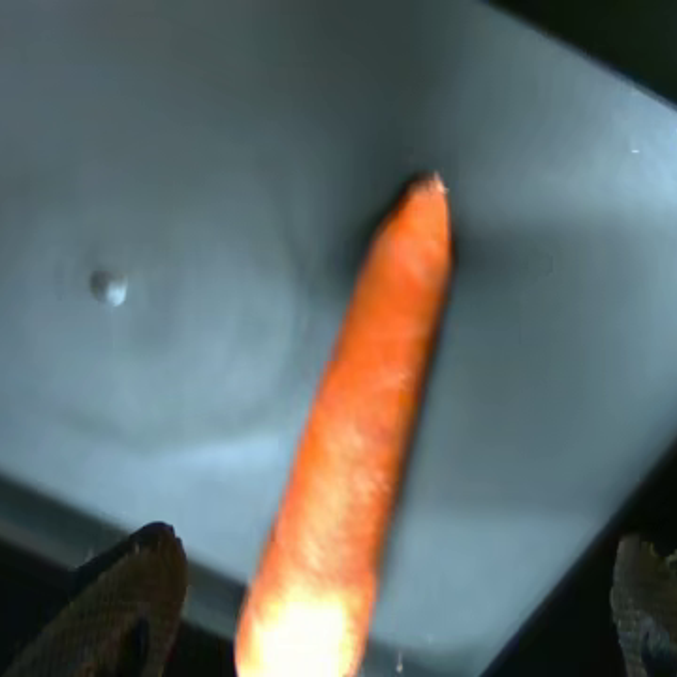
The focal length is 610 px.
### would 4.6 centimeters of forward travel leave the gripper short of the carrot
No

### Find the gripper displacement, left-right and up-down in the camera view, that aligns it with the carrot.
1.9 centimeters left / 3.9 centimeters down

